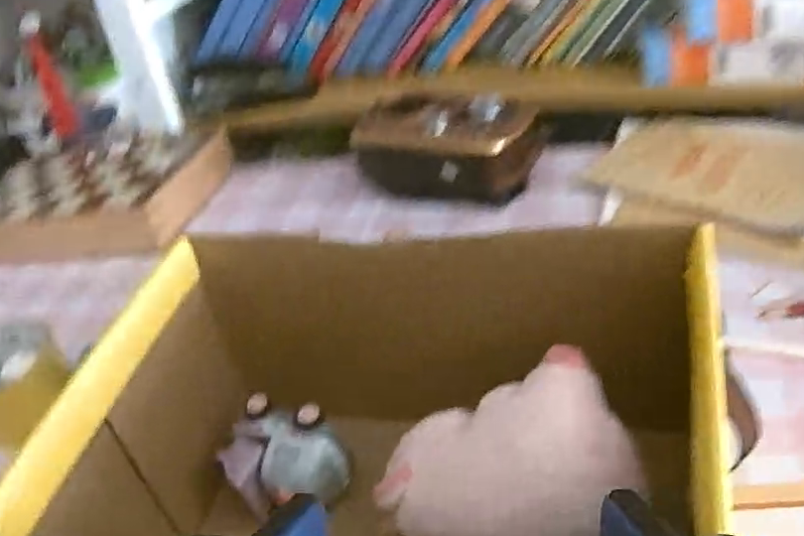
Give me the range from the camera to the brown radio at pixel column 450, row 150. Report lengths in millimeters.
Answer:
about 513 millimeters
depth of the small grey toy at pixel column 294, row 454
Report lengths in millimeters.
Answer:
about 321 millimeters
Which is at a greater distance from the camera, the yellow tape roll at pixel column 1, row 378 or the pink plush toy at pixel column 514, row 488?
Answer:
the yellow tape roll
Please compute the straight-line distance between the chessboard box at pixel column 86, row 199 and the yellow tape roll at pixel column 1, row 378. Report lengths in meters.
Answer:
about 0.202 meters
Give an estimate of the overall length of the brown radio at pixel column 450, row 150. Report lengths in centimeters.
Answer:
about 14.5 centimeters
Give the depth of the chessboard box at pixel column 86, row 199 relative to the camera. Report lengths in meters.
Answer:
about 0.568 meters
